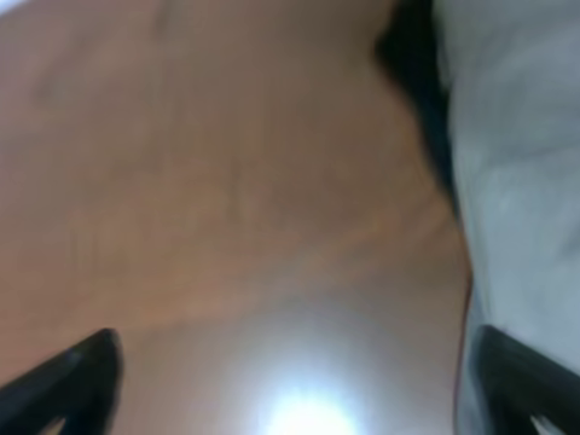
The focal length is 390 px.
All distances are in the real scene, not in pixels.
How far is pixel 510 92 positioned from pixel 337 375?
225 mm

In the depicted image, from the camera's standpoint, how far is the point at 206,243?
0.329m

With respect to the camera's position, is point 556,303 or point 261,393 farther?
point 261,393

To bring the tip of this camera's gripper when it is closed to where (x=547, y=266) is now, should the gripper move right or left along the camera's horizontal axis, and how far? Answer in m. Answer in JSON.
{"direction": "right", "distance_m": 0.149}

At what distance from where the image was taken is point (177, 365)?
0.331 metres

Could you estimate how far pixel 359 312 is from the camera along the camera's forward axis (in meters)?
0.298

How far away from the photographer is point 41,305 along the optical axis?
364 mm

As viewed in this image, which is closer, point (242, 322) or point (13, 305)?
point (242, 322)

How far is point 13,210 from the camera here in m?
0.375

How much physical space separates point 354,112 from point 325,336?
175 millimetres

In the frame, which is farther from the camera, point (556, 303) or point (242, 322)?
point (242, 322)

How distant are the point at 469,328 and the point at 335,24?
0.253 metres

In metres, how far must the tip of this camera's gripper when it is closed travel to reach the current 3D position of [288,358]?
0.227

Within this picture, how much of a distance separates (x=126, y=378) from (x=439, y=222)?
11.50 inches

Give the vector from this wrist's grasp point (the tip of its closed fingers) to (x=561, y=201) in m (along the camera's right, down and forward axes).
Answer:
(0.150, -0.043, 0.119)

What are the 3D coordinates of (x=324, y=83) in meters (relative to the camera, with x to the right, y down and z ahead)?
(0.027, -0.106, 0.311)

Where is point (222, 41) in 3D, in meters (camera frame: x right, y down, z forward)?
(-0.057, -0.149, 0.332)

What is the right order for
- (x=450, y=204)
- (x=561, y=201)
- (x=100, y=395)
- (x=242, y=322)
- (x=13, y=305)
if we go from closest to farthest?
(x=100, y=395)
(x=561, y=201)
(x=450, y=204)
(x=242, y=322)
(x=13, y=305)

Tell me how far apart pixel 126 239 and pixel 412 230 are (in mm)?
242

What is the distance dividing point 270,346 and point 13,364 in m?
0.253

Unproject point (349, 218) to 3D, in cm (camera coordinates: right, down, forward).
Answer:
(4.6, 0.0, 30.3)

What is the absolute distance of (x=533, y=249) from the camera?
225 mm

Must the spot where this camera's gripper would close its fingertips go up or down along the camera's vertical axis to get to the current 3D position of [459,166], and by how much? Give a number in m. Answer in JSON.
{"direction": "up", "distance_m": 0.066}

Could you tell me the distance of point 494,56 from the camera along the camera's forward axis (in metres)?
0.213

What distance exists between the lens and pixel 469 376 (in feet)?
0.909

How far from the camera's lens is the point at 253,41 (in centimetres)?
32.6

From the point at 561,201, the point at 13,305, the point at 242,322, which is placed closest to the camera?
the point at 561,201
